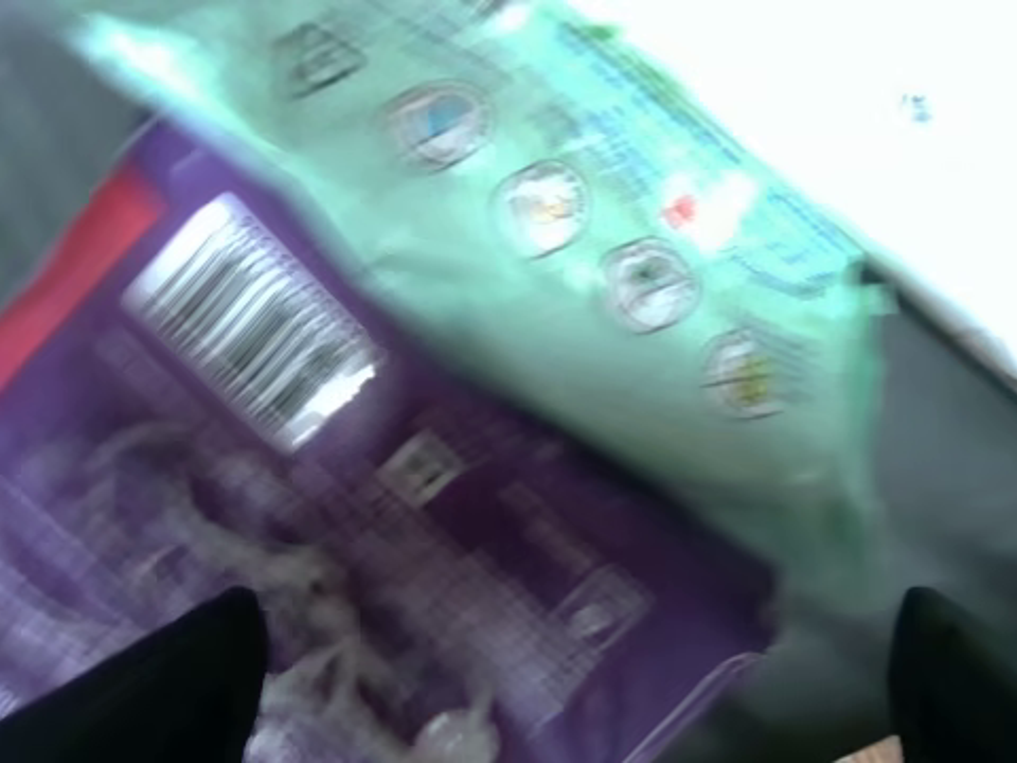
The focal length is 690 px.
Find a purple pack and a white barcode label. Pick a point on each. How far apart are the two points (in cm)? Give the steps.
Purple pack: pixel (189, 435), depth ≈ 11.3 cm
White barcode label: pixel (227, 297), depth ≈ 11.0 cm
Difference across the image ≈ 2.4 cm
Depth difference = 11.3 - 11.0 = 0.3 cm
Total distance = √(difference across the image² + depth difference²) = √(2.4² + 0.3²) = 2.4 cm
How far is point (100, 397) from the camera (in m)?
0.113
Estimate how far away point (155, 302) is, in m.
0.110
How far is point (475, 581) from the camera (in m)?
0.115
